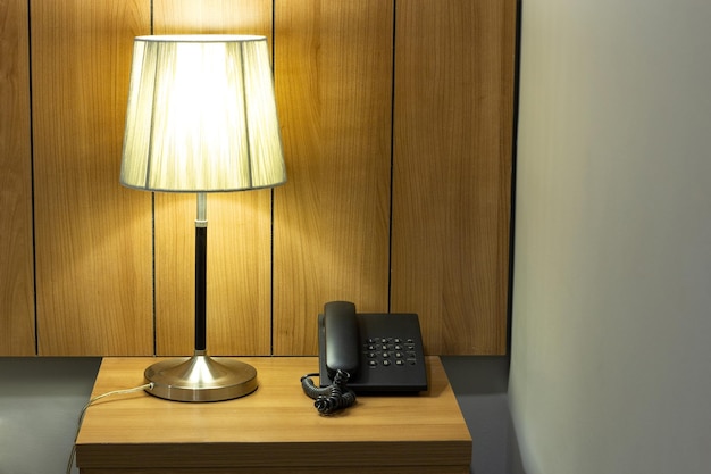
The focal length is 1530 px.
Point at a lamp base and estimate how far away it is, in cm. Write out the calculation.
Location: (201, 379)
Opposite edges: (145, 379), (256, 379)
Size in pixels = 256 − 145 = 111 px
Real size ≈ 15.6 cm
Depth = focal length × real size / size in pixels = 1530 × 15.6 / 111 = 215.0 cm
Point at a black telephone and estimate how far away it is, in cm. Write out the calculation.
Location: (365, 356)
Opposite edges: (301, 377), (421, 341)
Size in pixels = √((421 − 301)² + (377 − 341)²) = 125 px
Real size ≈ 18.1 cm
Depth = focal length × real size / size in pixels = 1530 × 18.1 / 125 = 221.5 cm
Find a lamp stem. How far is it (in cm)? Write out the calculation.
Location: (201, 273)
Opposite edges: (200, 351), (201, 192)
Size in pixels = √((201 − 200)² + (351 − 192)²) = 159 px
Real size ≈ 22.5 cm
Depth = focal length × real size / size in pixels = 1530 × 22.5 / 159 = 216.5 cm
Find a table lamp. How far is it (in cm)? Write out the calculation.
Location: (202, 155)
Opposite edges: (202, 35), (202, 400)
Size in pixels = 400 − 35 = 365 px
Real size ≈ 48.8 cm
Depth = focal length × real size / size in pixels = 1530 × 48.8 / 365 = 204.6 cm
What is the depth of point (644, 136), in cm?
175.7
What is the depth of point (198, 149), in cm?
204.0
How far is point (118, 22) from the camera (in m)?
2.24
